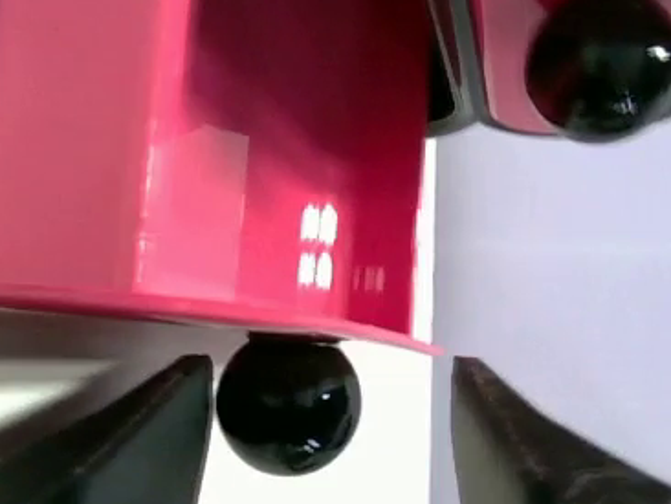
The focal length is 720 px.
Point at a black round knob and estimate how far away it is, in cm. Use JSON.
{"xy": [605, 54], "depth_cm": 13.7}
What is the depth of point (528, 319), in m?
0.66
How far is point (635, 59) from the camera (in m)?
0.14
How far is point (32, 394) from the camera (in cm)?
11.9
